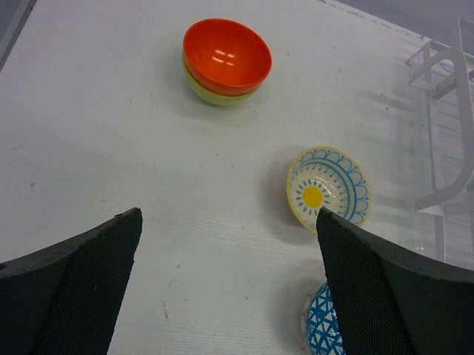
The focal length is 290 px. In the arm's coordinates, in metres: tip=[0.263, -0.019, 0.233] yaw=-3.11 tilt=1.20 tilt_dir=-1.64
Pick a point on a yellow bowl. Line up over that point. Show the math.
Yellow bowl: pixel (221, 100)
Where the gripper would land: (185, 258)
Error right in the image ≈ 0.028 m
Error up in the image ≈ 0.192 m
Image right, in the arm's axes = (cos(yaw), sin(yaw)) = (cos(-3.11), sin(-3.11)) = (-1.000, -0.032)
Image up, in the arm's axes = (-sin(yaw), cos(yaw)) = (0.032, -1.000)
Move = error right × image right + error up × image up = 0.028 × (-1.000, -0.032) + 0.192 × (0.032, -1.000) = (-0.022, -0.193) m
New position = tip + move = (0.263, -0.019) + (-0.022, -0.193) = (0.241, -0.212) m
Length of the move = √((-0.022)² + (-0.193)²) = 0.194 m
Lined up before the move (within 0.02 m)? 0.194 ≥ 0.02, so no
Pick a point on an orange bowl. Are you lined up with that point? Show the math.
Orange bowl: pixel (227, 57)
Where the gripper would land: (185, 258)
Error right in the image ≈ 0.035 m
Error up in the image ≈ 0.262 m
Image right, in the arm's axes = (cos(yaw), sin(yaw)) = (cos(-3.11), sin(-3.11)) = (-1.000, -0.032)
Image up, in the arm's axes = (-sin(yaw), cos(yaw)) = (0.032, -1.000)
Move = error right × image right + error up × image up = 0.035 × (-1.000, -0.032) + 0.262 × (0.032, -1.000) = (-0.027, -0.263) m
New position = tip + move = (0.263, -0.019) + (-0.027, -0.263) = (0.236, -0.282) m
Length of the move = √((-0.027)² + (-0.263)²) = 0.264 m
Lined up (within 0.02 m)? 0.264 ≥ 0.02, so no
